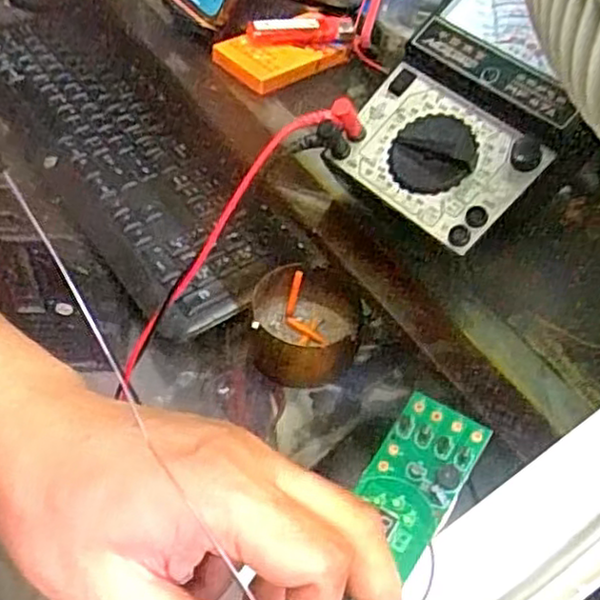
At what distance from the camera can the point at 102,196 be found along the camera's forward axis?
57.5 centimetres

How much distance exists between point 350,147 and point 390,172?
1.14 inches

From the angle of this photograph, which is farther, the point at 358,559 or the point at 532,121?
the point at 532,121

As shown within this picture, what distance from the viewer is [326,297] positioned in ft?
1.707

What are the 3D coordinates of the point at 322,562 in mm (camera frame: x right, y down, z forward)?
(7, 79, 207)

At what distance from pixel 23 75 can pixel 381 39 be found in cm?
37.2

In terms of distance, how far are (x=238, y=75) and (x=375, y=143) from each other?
15.9 cm

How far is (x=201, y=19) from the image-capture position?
529 millimetres

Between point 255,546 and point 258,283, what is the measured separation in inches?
11.86

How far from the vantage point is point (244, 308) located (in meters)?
0.498

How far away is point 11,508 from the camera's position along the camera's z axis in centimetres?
22.7

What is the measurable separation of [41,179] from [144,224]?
0.119 m

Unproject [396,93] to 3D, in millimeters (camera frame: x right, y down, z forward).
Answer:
(55, -116, 397)

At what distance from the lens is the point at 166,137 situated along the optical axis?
620 mm

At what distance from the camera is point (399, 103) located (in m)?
0.393

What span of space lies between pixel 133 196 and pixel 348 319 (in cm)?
21.1

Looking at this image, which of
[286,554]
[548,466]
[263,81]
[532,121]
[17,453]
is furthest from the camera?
[263,81]

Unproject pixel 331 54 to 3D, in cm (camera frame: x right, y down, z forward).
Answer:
(2.4, -18.1, 52.1)

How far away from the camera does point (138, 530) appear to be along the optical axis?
211mm

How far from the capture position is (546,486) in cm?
26.6

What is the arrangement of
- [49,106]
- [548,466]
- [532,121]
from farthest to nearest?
[49,106] → [532,121] → [548,466]

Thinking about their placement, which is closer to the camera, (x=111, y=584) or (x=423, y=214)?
(x=111, y=584)

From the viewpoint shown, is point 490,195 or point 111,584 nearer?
point 111,584
